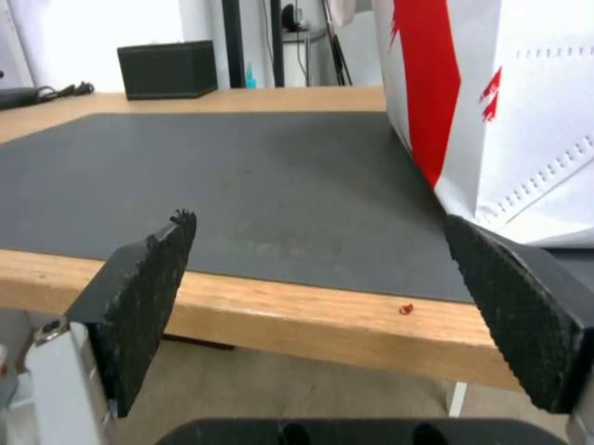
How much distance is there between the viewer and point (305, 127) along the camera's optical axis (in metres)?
0.49

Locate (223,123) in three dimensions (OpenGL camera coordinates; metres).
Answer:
(-0.136, 0.137, -0.545)

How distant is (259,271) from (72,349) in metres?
0.15

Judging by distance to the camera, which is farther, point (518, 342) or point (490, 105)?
point (490, 105)

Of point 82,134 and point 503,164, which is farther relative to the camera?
point 82,134

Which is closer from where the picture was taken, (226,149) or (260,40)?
(226,149)

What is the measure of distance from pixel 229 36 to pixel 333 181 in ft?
2.48

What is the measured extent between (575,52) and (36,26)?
123.7 cm

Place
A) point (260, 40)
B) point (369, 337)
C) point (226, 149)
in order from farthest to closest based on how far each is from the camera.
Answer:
point (260, 40) → point (226, 149) → point (369, 337)

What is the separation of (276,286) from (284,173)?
16.1 cm

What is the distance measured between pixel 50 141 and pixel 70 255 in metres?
0.38

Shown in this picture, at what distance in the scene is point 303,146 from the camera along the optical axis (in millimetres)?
417

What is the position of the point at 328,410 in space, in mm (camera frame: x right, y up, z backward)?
(103, -477, -1021)

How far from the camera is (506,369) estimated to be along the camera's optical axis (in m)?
0.16

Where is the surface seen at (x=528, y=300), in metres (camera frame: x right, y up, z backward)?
(0.064, -0.016, -0.083)

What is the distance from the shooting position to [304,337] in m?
0.19

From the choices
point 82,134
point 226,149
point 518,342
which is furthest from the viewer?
point 82,134

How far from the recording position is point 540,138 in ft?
0.59

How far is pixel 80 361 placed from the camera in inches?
2.49

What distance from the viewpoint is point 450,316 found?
177 millimetres

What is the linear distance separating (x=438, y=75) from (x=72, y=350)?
0.23 m

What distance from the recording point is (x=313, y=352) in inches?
7.54

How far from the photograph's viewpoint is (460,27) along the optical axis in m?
0.18
